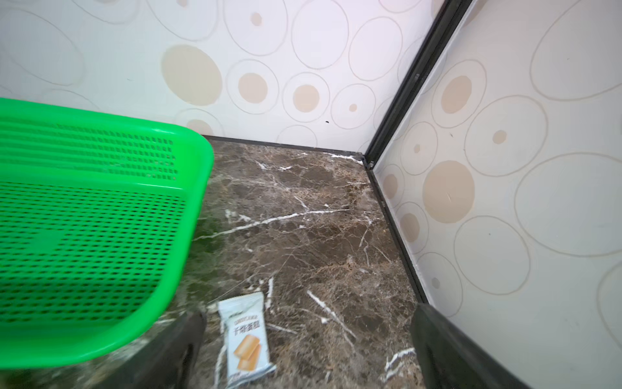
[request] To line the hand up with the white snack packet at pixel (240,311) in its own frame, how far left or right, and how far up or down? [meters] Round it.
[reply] Left by 0.09 meters; down by 0.15 meters.
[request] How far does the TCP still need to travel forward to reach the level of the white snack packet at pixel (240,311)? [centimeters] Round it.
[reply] Around 12 centimeters.
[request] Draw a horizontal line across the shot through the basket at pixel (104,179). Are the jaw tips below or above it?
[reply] Below.
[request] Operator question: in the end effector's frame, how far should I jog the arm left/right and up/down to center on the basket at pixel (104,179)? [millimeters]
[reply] Left by 318 millimeters; down by 44 millimeters.
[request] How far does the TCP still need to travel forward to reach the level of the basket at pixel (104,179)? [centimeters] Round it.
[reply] Around 24 centimeters.
